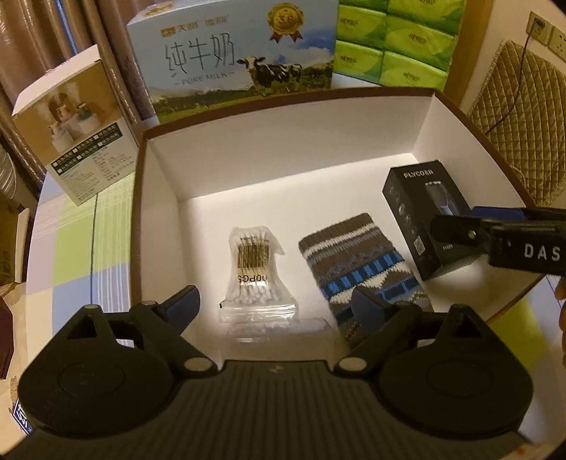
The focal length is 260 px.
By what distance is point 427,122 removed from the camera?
0.958ft

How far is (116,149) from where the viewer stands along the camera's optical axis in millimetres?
300

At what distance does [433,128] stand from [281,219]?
9.19 inches

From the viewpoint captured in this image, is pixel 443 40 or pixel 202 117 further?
pixel 443 40

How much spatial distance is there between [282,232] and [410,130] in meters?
0.221

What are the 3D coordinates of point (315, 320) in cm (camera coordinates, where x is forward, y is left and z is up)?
(23.4, -3.5, -8.8)

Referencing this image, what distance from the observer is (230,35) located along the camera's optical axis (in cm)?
26.6

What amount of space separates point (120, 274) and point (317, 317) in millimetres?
223

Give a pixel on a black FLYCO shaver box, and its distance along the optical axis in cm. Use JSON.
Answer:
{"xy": [421, 226], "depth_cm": 23.9}

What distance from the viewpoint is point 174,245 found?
0.245 meters

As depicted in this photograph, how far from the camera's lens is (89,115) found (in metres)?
0.239

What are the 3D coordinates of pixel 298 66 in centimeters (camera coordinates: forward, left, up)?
(32.2, -3.0, 22.4)

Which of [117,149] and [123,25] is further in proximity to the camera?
[123,25]

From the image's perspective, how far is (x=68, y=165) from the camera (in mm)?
263

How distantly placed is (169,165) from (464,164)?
1.099ft

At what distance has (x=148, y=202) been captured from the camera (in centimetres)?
20.0

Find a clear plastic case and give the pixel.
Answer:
[279, 327]

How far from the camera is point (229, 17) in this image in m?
0.244

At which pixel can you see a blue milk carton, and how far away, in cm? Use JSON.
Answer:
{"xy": [234, 60], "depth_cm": 29.9}

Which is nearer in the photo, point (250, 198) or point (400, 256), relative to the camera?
point (400, 256)
